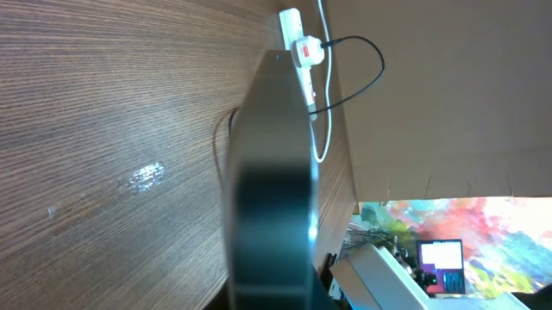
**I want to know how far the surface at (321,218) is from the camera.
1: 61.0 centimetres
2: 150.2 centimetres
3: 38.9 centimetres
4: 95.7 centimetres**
1: 61.0 centimetres

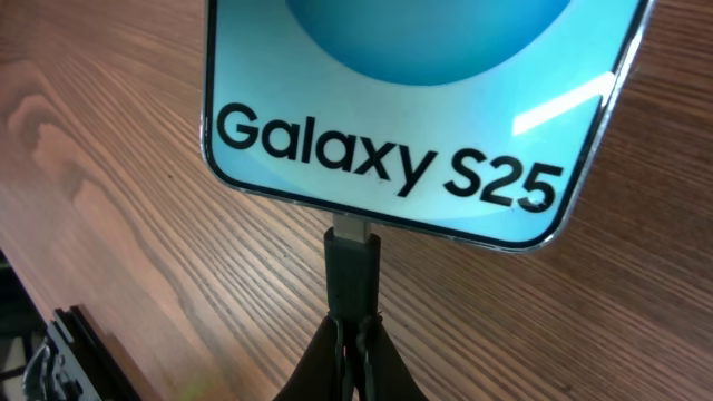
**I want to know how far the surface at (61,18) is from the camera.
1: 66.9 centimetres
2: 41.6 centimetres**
2: 41.6 centimetres

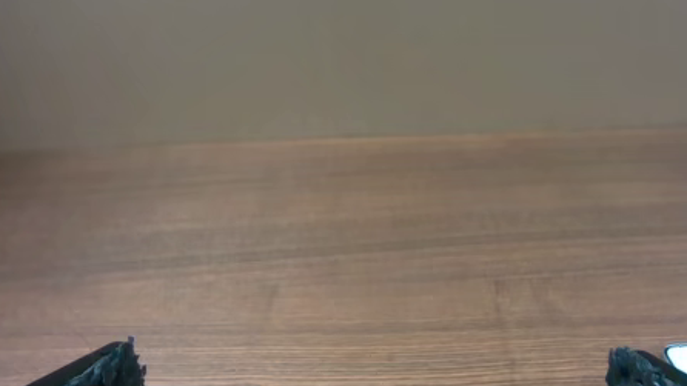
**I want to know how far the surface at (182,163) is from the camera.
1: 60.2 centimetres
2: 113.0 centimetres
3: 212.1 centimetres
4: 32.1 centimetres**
1: 60.2 centimetres

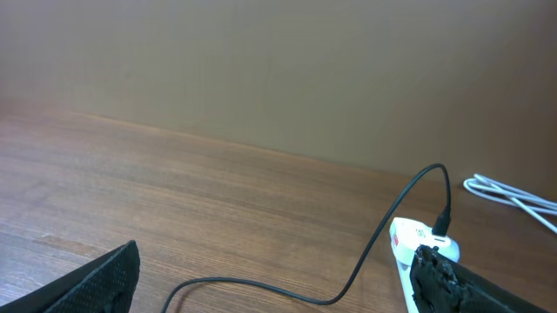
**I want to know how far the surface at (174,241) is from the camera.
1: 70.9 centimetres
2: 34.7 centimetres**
2: 34.7 centimetres

